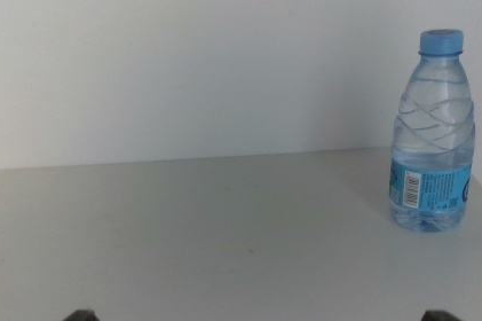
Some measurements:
Query: Estimate the physical length of the bottle at (433, 143) from the picture.
Result: 16.3 cm.
Query: Could you estimate how far the colourful label at (431, 190) is from the camera?
Result: 41.9 cm.
Query: Checking: how far is the bottle at (433, 143) from the colourful label at (431, 190)?
Result: 3.8 cm.
